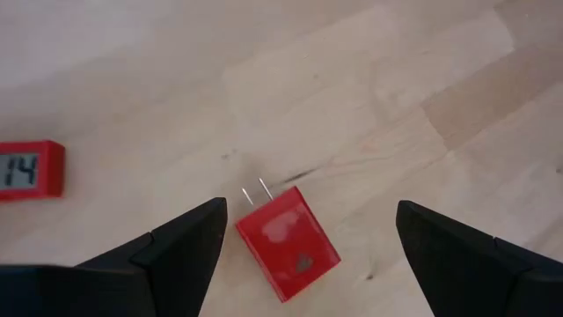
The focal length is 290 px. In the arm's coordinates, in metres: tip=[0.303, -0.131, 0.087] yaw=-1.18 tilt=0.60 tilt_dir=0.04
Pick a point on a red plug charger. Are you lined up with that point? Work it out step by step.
Red plug charger: pixel (286, 244)
Where the gripper would land if lowered vertically: (275, 215)
Error right in the image: about 0.006 m
Error up in the image: about -0.017 m
Image right, in the arm's axes = (cos(yaw), sin(yaw)) = (cos(-1.18), sin(-1.18)) = (0.381, -0.925)
Image up, in the arm's axes = (-sin(yaw), cos(yaw)) = (0.925, 0.381)
Move = error right * image right + error up * image up = 0.006 * (0.381, -0.925) + (-0.017) * (0.925, 0.381) = (-0.013, -0.012) m
New position = tip + move = (0.303, -0.131) + (-0.013, -0.012) = (0.290, -0.143) m
Distance to move = sqrt((-0.013)^2 + (-0.012)^2) = 0.018 m
Lined up (within 0.02 m)? 0.018 < 0.02, so yes
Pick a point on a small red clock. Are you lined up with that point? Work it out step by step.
Small red clock: pixel (32, 170)
Where the gripper would land if lowered vertically: (275, 215)
Error right in the image: about -0.145 m
Error up in the image: about 0.026 m
Image right, in the arm's axes = (cos(yaw), sin(yaw)) = (cos(-1.18), sin(-1.18)) = (0.381, -0.925)
Image up, in the arm's axes = (-sin(yaw), cos(yaw)) = (0.925, 0.381)
Move = error right * image right + error up * image up = -0.145 * (0.381, -0.925) + 0.026 * (0.925, 0.381) = (-0.031, 0.144) m
New position = tip + move = (0.303, -0.131) + (-0.031, 0.144) = (0.272, 0.013) m
Distance to move = sqrt((-0.031)^2 + 0.144^2) = 0.147 m
Lined up (within 0.02 m)? 0.147 >= 0.02, so no
